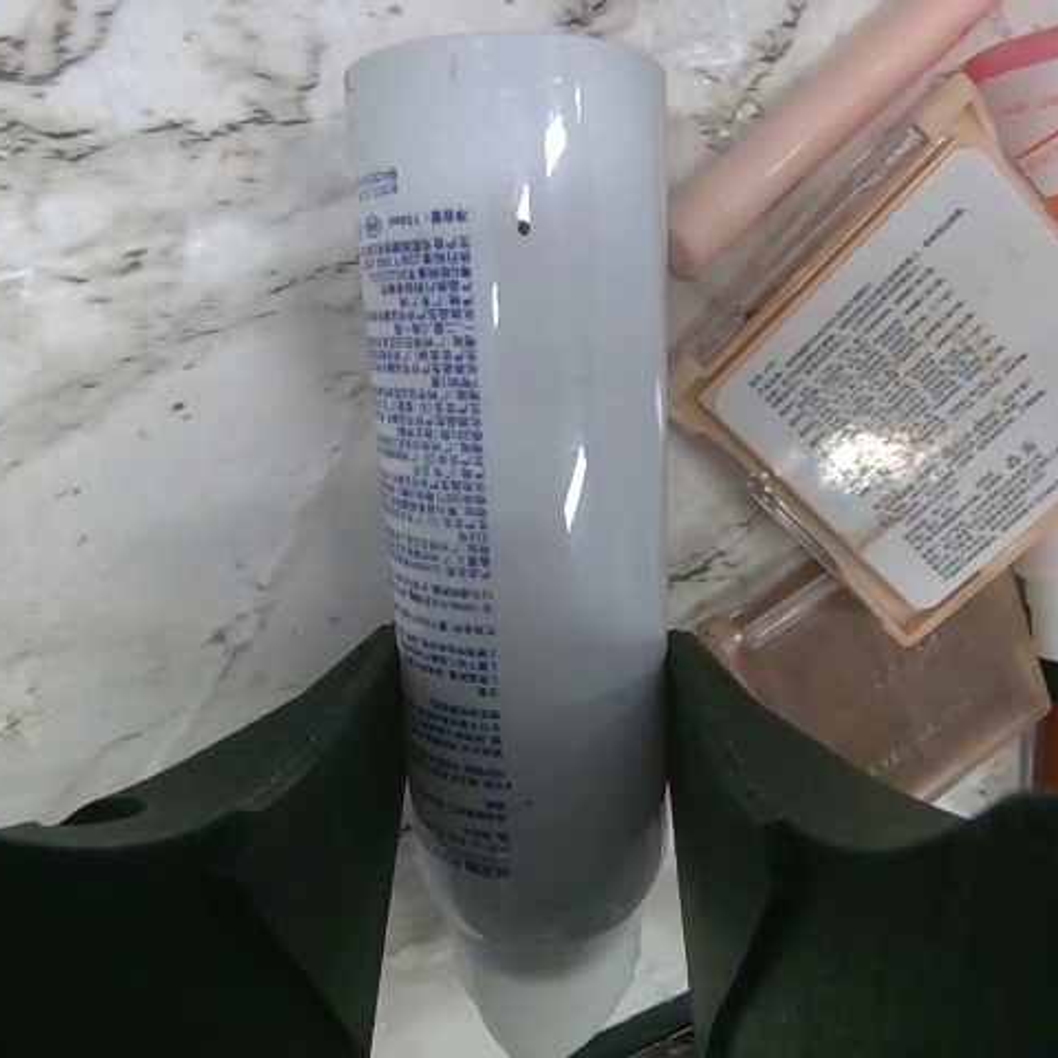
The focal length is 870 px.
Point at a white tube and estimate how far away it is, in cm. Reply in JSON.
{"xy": [508, 397], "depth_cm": 10.7}
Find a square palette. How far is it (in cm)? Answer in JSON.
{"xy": [940, 375], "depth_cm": 14.7}
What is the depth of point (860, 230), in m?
0.139
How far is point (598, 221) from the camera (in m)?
0.104
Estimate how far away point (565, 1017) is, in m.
0.142
